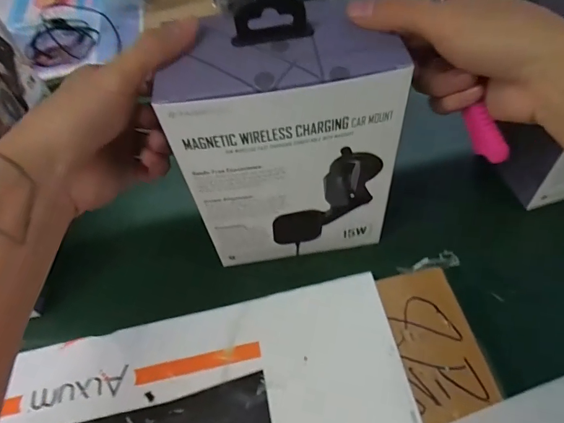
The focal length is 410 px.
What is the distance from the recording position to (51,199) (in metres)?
0.227

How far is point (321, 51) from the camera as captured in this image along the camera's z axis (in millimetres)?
242

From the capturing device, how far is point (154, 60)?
0.245m

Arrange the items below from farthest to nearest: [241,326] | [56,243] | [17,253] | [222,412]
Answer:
[241,326] > [222,412] > [56,243] > [17,253]

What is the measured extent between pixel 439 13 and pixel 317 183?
13.2cm

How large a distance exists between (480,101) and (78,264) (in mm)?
375

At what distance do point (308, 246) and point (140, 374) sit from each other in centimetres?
17.5

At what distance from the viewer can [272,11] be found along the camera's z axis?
242 millimetres

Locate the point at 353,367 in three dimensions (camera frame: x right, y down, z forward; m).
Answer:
(0.054, 0.119, 0.312)

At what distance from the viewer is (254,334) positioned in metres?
0.336

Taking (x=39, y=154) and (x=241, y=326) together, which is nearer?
(x=39, y=154)

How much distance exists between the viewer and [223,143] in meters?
0.259

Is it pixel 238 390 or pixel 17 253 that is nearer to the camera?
pixel 17 253

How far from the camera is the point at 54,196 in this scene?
0.229 metres

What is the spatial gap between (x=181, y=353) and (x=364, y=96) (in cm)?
24.5

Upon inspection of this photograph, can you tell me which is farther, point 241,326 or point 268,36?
point 241,326

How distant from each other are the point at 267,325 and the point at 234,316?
0.030 m

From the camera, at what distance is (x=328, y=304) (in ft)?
1.113

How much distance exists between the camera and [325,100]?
0.241 metres

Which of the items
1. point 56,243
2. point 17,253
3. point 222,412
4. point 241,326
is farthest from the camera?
point 241,326

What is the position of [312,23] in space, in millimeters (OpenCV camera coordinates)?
(19, -117, 256)

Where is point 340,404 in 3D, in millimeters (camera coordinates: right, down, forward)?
(43, 141, 299)

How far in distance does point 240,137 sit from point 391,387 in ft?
0.693
